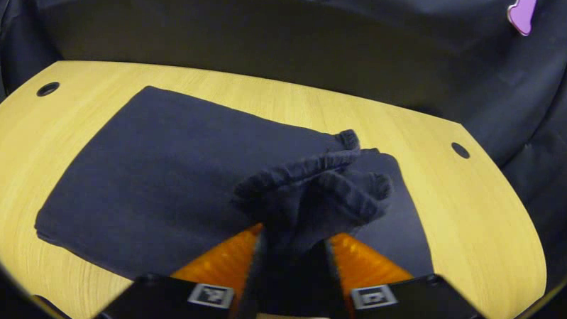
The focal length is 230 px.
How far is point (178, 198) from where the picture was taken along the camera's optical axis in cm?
17.6

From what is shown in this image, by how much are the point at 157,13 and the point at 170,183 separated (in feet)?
1.054

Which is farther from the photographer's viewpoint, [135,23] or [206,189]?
[135,23]

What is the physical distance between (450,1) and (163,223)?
1.647ft

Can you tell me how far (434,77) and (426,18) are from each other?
146 mm

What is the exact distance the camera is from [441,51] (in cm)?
29.1

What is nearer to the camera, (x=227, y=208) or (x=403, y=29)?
(x=227, y=208)

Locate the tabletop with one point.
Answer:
(471, 220)

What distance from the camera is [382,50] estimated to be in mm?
309

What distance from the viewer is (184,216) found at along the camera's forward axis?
16.7 centimetres

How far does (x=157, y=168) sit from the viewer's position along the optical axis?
7.44 inches

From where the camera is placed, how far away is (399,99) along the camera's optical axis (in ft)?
1.322

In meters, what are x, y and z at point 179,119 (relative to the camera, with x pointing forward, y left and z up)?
(0.257, 0.131, 0.053)

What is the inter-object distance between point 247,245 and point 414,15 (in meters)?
0.398

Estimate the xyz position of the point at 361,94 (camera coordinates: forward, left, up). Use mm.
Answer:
(399, -149, 141)

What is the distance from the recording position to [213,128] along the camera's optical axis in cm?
24.4

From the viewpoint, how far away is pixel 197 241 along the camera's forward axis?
0.155 meters

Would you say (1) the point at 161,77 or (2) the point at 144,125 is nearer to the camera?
(2) the point at 144,125
